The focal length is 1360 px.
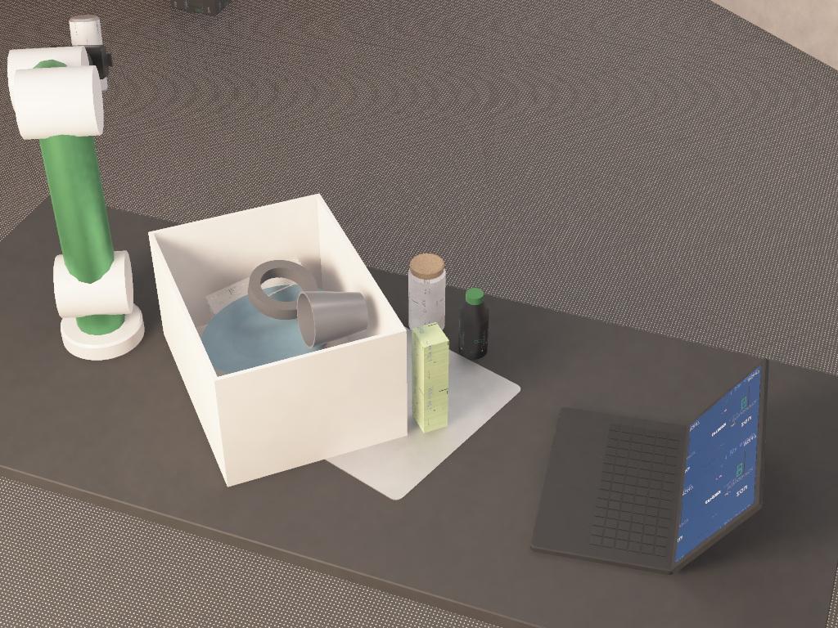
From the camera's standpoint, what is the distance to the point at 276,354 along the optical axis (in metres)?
2.17

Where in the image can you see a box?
[430,377]

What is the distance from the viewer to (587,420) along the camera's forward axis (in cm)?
221.0

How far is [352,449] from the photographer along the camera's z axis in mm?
2168

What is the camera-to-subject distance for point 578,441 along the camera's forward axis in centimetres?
217.4

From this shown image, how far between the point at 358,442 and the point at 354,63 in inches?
106.12

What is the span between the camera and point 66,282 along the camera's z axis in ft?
7.45

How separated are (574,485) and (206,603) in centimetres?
106.6

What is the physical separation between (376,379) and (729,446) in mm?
540

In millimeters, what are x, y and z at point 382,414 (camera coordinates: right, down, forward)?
(-57, 159, 2148)

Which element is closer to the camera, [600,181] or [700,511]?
[700,511]

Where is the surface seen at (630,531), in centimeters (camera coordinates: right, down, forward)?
(31.4, 32.3, 202.6)

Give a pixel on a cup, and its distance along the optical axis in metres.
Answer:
(330, 316), 2.097 metres

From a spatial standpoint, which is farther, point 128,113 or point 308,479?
point 128,113

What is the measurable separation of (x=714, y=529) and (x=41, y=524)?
5.477ft

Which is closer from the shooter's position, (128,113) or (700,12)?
(128,113)

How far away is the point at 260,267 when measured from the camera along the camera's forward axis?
224.7 centimetres

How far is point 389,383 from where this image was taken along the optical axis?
211.4 centimetres

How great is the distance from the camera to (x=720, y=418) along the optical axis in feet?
6.90
